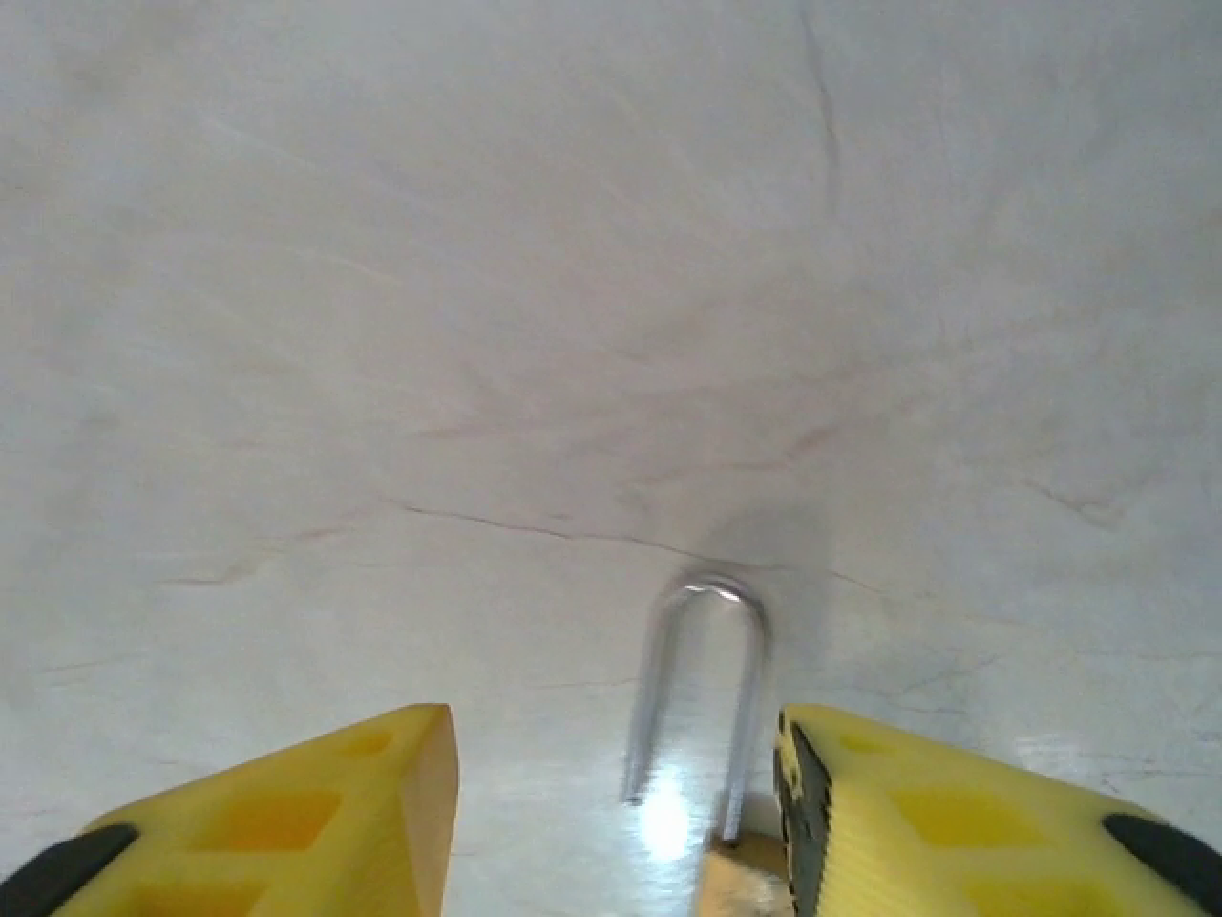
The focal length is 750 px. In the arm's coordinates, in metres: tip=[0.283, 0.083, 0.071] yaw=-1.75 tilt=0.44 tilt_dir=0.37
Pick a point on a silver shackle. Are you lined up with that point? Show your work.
Silver shackle: pixel (751, 698)
Spot straight below the gripper: (687, 602)
Error right in the picture: about 0.013 m
Error up in the picture: about -0.020 m
Picture right, in the arm's axes = (cos(yaw), sin(yaw)) = (cos(-1.75), sin(-1.75)) = (-0.178, -0.984)
Picture up, in the arm's axes = (-sin(yaw), cos(yaw)) = (0.984, -0.178)
Move = error right * picture right + error up * picture up = 0.013 * (-0.178, -0.984) + (-0.020) * (0.984, -0.178) = (-0.022, -0.009) m
Target = tip + move = (0.283, 0.083) + (-0.022, -0.009) = (0.261, 0.074) m
Distance to move = sqrt((-0.022)^2 + (-0.009)^2) = 0.024 m
Lined up (within 0.02 m)? 0.024 >= 0.02, so no
